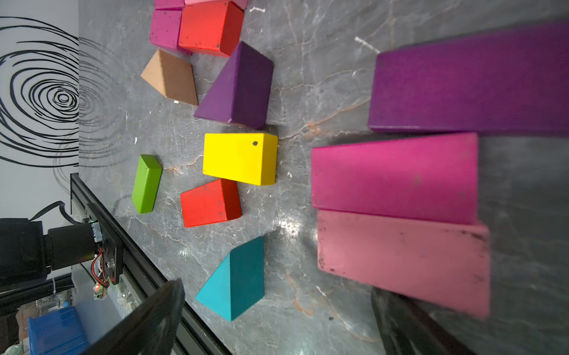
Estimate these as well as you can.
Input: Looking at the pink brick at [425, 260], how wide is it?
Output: About 2.7 centimetres.
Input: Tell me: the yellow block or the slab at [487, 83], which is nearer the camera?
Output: The slab.
